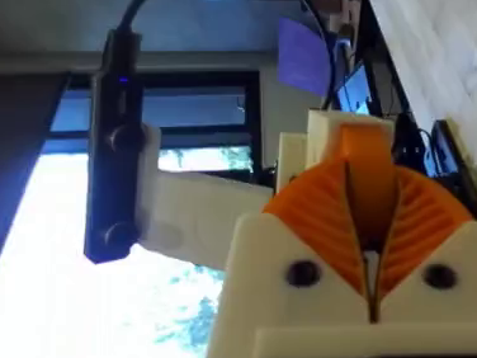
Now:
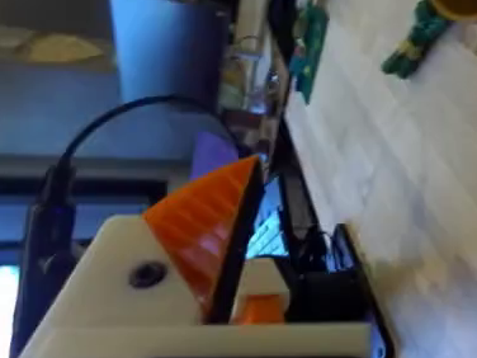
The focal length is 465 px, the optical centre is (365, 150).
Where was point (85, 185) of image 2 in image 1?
[181, 77]
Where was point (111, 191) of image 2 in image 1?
[206, 84]
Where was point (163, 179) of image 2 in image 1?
[254, 69]
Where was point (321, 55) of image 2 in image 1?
out of view
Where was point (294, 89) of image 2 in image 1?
out of view
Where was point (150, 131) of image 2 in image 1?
[234, 22]
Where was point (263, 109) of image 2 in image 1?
out of view
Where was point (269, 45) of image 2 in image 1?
out of view
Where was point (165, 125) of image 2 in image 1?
[248, 15]
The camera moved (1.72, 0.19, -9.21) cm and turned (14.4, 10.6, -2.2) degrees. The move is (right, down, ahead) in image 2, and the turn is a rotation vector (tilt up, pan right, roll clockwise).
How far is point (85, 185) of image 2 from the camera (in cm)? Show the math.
Match in image 1: (181, 77)
Lens distortion: small
Without the rotation = (181, 77) rotated by (-14.4, -10.6, 2.2) degrees = (76, 184)
Disparity in x = 76 - 85 = -9 px, too small to triangulate
Depth by eye ~ 265.1 cm
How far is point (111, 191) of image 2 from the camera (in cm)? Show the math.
Match in image 1: (206, 84)
Lens distortion: small
Without the rotation = (206, 84) rotated by (-14.4, -10.6, 2.2) degrees = (104, 193)
Disparity in x = 104 - 111 = -7 px, too small to triangulate
Depth by eye ~ 270.2 cm
